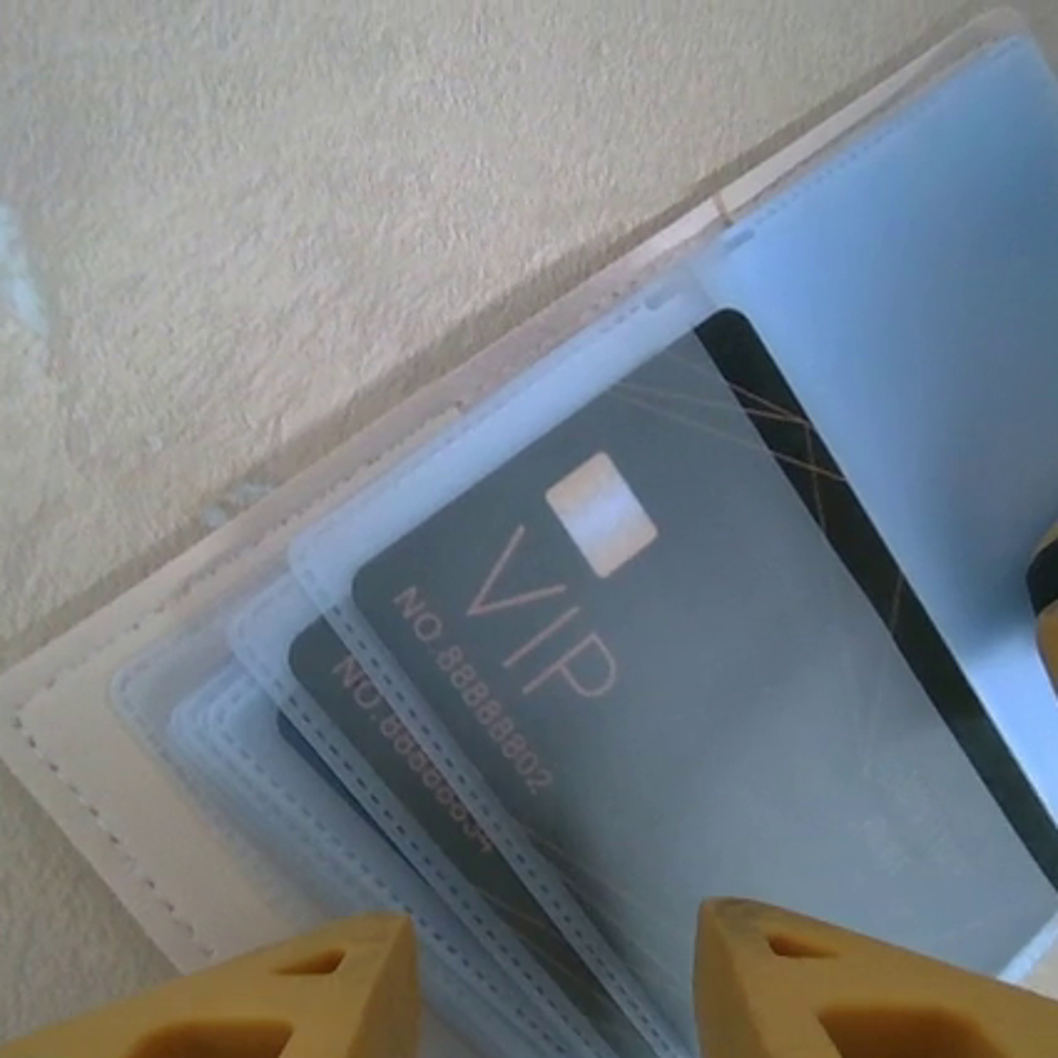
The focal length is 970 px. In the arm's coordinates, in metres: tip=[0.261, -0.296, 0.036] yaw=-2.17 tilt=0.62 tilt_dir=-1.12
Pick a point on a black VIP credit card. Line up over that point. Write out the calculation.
Black VIP credit card: pixel (750, 673)
Where the gripper would land: (522, 924)
Gap right in the image ≈ 0.027 m
Gap up in the image ≈ 0.027 m
Image right, in the arm's axes = (cos(yaw), sin(yaw)) = (cos(-2.17), sin(-2.17)) = (-0.564, -0.826)
Image up, in the arm's axes = (-sin(yaw), cos(yaw)) = (0.826, -0.564)
Move = gap right × image right + gap up × image up = 0.027 × (-0.564, -0.826) + 0.027 × (0.826, -0.564) = (0.007, -0.038) m
Target = tip + move = (0.261, -0.296) + (0.007, -0.038) = (0.268, -0.334) m
Length of the move = √(0.007² + (-0.038)²) = 0.039 m
Lined up already (within 0.02 m)? 0.039 ≥ 0.02, so no
